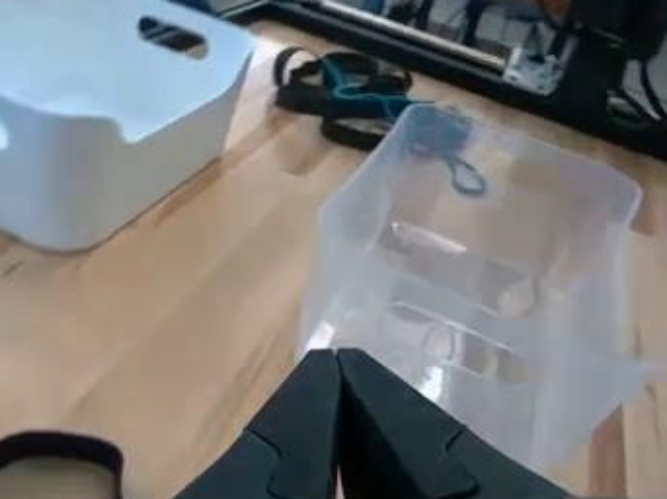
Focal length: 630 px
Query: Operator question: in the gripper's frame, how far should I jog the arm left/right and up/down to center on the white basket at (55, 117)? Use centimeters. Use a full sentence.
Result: The in-plane displacement from the gripper axis to the white basket at (55, 117) amounts to 10.7 cm left and 2.5 cm up.
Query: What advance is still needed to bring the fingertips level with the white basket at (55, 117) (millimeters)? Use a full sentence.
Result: Projected onto the approach axis, the distance from the fingertips to the white basket at (55, 117) comes to 177 mm.
